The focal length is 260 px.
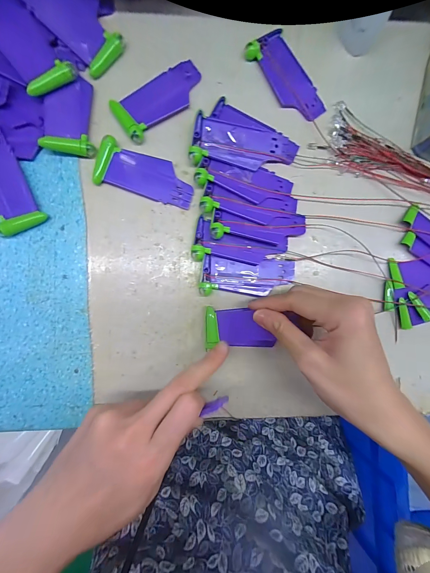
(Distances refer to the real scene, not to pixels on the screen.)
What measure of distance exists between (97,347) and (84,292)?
5.3 centimetres

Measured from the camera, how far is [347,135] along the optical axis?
253 millimetres

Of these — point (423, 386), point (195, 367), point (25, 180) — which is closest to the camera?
point (195, 367)

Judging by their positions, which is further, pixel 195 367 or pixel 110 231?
pixel 110 231

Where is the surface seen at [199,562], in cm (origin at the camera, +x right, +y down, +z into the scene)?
(-1.3, 23.4, 21.9)

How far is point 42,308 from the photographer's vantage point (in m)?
0.235

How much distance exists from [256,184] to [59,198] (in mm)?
183

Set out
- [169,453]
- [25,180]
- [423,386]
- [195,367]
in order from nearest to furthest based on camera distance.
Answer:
[169,453], [195,367], [25,180], [423,386]

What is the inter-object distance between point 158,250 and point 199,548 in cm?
27.2

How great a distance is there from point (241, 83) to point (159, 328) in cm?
25.1

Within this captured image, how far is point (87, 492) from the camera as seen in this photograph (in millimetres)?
157

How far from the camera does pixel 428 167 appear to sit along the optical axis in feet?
0.845

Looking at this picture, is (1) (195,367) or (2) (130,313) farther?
(2) (130,313)

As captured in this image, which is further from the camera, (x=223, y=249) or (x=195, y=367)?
(x=223, y=249)

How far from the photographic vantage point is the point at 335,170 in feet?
0.844

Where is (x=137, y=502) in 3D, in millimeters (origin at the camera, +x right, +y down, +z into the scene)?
(-48, 133, 159)

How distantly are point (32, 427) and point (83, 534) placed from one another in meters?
0.119

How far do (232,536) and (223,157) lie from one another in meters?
0.330

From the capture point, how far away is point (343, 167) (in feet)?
0.839

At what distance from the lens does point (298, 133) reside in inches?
10.00

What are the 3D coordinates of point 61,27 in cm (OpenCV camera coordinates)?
(-13.4, -22.7, 22.7)

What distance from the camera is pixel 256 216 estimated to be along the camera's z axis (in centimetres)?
24.5

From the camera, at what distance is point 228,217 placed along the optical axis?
9.57 inches
